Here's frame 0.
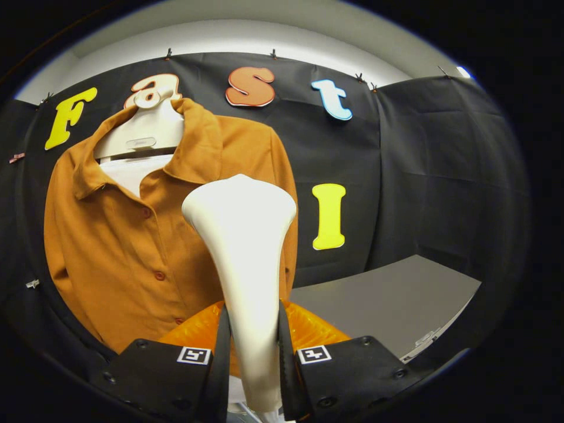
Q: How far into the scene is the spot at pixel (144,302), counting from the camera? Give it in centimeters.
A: 19.3 cm.
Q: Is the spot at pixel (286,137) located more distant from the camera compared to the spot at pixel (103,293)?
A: Yes.
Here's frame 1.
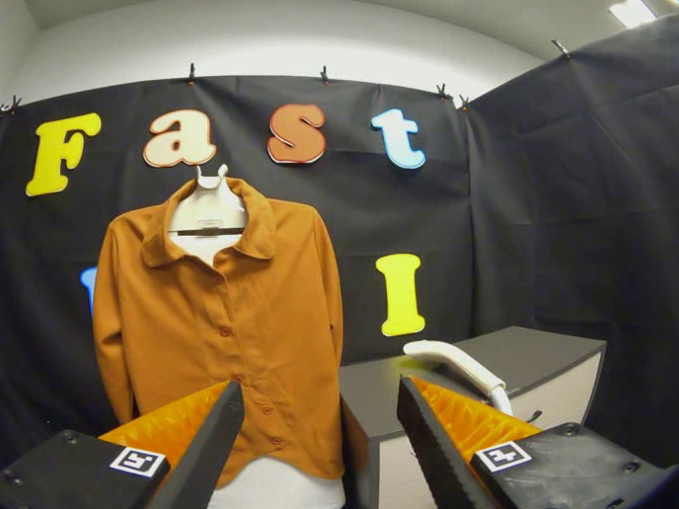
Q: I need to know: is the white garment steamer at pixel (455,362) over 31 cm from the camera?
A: Yes.
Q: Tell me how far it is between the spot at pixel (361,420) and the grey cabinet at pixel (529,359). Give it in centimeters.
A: 35.3 cm.
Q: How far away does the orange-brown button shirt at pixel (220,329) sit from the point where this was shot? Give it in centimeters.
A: 47.5 cm.
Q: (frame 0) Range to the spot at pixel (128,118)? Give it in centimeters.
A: 19.7 cm.
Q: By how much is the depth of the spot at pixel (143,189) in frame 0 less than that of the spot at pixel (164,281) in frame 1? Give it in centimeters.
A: 27.8 cm.
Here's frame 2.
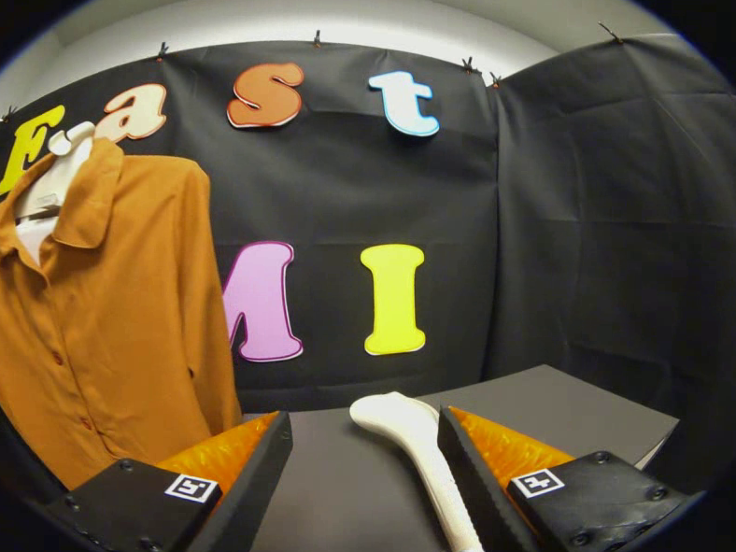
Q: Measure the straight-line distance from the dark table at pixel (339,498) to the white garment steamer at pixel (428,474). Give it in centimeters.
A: 8.4 cm.
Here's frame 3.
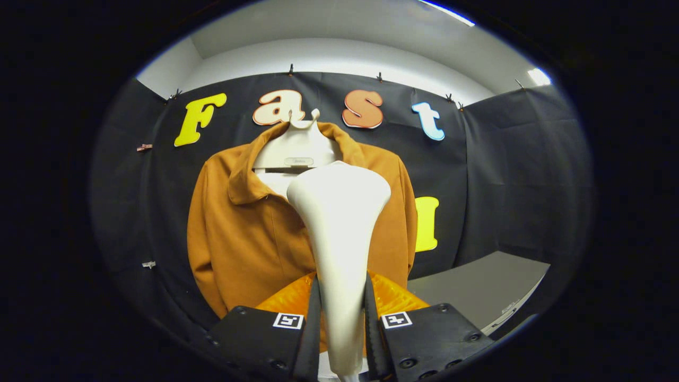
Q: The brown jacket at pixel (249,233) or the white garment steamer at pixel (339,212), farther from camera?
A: The brown jacket.
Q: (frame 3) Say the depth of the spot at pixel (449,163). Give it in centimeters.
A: 83.5 cm.
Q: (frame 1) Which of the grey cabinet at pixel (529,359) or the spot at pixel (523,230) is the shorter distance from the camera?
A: The grey cabinet at pixel (529,359).
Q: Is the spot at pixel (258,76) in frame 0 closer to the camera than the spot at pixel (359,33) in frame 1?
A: Yes.
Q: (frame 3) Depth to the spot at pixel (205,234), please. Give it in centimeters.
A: 22.2 cm.
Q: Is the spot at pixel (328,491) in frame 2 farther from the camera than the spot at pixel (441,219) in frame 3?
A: No.
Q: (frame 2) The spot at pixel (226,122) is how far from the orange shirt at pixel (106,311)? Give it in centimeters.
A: 65.8 cm.
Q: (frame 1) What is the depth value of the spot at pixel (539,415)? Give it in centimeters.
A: 41.7 cm.
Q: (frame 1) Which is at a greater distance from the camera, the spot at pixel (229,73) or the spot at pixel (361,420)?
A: The spot at pixel (229,73).
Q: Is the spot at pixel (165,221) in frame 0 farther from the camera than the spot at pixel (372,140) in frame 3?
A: No.
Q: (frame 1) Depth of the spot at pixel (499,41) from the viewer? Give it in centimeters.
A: 171.7 cm.
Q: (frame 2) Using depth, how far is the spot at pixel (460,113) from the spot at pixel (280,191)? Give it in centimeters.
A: 63.8 cm.
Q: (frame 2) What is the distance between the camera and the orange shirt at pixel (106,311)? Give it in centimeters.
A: 21.0 cm.
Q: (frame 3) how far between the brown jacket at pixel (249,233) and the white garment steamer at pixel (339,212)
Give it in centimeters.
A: 19.3 cm.
